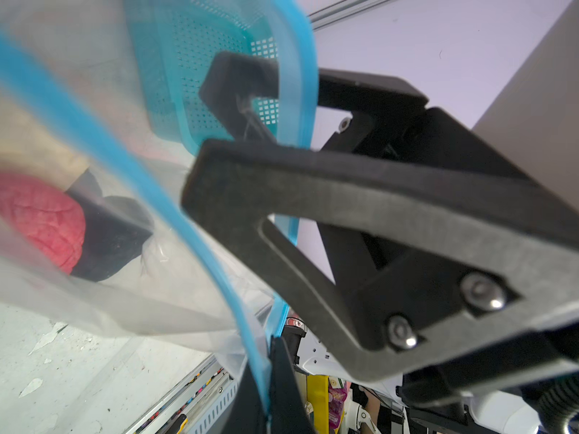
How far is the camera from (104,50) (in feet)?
0.94

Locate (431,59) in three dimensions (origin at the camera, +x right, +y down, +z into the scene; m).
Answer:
(0.347, -0.362, 0.626)

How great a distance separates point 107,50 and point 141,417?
0.48m

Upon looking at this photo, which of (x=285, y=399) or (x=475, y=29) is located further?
(x=475, y=29)

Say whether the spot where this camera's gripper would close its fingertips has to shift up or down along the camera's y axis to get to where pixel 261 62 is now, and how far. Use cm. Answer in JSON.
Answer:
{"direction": "up", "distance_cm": 9.5}

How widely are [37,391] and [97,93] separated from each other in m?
0.32

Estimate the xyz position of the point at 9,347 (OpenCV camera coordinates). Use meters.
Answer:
(-0.276, 0.120, 0.220)

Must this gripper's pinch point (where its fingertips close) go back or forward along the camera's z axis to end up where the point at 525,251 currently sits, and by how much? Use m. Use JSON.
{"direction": "back", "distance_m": 0.044}

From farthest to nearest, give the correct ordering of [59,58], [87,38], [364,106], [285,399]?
1. [87,38]
2. [59,58]
3. [364,106]
4. [285,399]

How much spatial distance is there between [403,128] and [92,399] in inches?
16.67

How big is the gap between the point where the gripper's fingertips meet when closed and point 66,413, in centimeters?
34.1

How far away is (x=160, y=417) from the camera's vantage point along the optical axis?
0.38 m

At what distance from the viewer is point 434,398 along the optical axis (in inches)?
3.28

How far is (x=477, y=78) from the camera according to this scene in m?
0.60

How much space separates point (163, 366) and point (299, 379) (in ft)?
2.02

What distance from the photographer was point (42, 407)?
24.4cm

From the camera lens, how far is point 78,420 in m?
0.27

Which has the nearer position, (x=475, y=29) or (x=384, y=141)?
(x=384, y=141)

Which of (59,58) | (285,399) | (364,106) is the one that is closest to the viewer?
(285,399)

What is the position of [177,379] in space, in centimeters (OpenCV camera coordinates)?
(-19.0, 25.6, 40.1)

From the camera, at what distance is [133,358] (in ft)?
1.09

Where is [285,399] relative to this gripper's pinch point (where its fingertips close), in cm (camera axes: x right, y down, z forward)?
(0.7, -0.4, -2.9)

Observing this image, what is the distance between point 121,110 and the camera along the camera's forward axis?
1.010ft

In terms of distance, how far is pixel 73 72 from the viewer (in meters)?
0.26

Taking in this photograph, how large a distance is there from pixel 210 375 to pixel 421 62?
83.0 centimetres

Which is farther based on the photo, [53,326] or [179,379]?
[179,379]

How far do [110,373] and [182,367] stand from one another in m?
0.13
